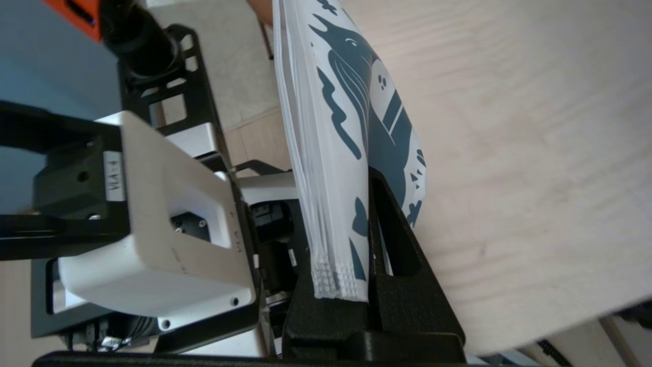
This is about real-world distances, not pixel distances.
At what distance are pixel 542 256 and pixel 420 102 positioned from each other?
0.162 meters

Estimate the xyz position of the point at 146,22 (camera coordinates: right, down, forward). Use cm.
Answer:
(-27.7, -24.7, 49.7)

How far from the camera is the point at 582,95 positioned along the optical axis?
0.278 m

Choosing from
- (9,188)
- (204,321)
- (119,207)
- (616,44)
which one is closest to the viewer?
(119,207)

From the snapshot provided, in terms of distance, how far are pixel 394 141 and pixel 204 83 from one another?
49.2cm

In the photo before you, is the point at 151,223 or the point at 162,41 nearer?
the point at 151,223

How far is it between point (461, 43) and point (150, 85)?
19.62 inches

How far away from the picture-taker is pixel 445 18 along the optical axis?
326 millimetres

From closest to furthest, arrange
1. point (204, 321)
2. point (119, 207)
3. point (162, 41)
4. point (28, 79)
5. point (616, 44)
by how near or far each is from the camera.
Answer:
1. point (119, 207)
2. point (616, 44)
3. point (204, 321)
4. point (162, 41)
5. point (28, 79)

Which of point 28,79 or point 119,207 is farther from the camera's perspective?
point 28,79

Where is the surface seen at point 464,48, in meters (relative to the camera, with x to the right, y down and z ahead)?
(0.130, -0.130, 0.312)

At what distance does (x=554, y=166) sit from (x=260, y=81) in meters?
1.215

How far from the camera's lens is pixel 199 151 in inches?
19.85

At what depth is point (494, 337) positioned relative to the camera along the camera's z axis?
0.778 feet

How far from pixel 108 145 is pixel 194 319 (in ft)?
0.920

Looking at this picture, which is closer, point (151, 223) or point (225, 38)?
point (151, 223)

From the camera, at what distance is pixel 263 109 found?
1273mm

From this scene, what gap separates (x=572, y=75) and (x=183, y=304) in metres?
0.462

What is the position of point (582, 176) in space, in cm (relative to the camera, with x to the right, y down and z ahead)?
(20.3, -0.6, 25.8)

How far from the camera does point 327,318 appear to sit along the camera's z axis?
7.4 cm

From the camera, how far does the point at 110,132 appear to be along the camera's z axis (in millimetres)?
249

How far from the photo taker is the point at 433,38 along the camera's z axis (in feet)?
1.055

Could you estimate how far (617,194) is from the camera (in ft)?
0.821
